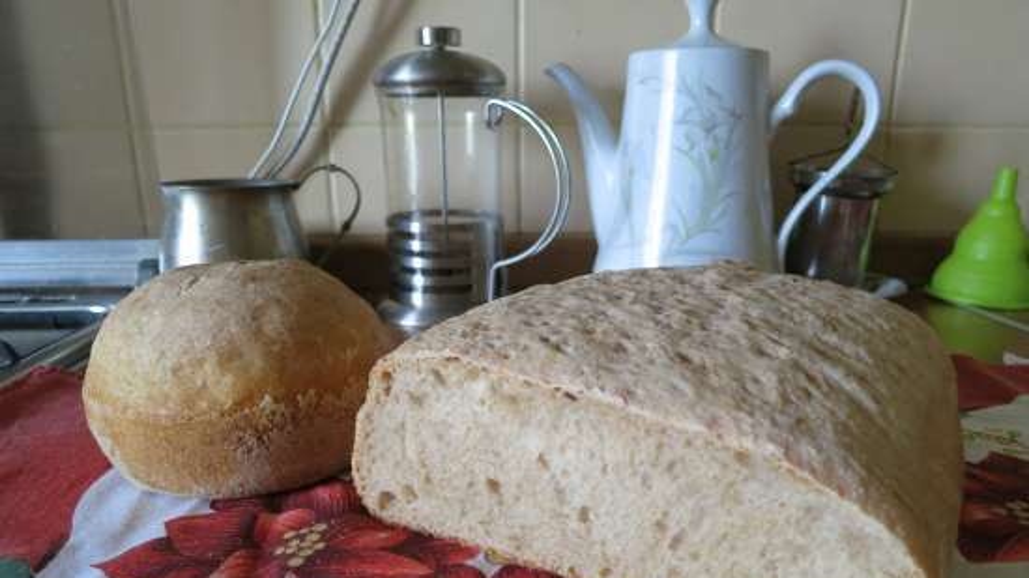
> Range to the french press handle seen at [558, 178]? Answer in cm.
50.1cm
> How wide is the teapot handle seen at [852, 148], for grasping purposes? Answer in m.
0.060m
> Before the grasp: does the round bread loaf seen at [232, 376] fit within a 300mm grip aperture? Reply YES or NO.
YES
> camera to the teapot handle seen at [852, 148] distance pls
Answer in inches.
17.8in
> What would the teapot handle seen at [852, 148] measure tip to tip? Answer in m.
0.129m
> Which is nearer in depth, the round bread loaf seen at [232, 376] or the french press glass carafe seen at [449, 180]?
the round bread loaf
